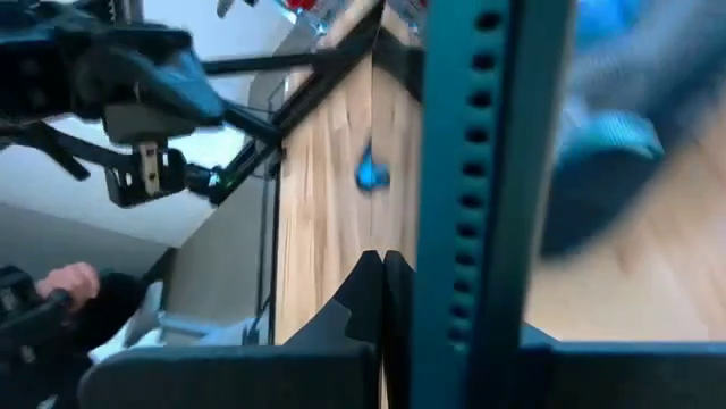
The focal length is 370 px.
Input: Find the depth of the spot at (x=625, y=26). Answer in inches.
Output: Around 11.1 inches
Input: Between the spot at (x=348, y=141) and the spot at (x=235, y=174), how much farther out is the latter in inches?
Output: Around 11.8 inches
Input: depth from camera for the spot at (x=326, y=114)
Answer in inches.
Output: Around 24.6 inches
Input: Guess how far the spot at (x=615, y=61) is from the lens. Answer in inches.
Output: Around 11.0 inches
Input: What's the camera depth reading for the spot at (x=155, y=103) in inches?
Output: Around 8.7 inches
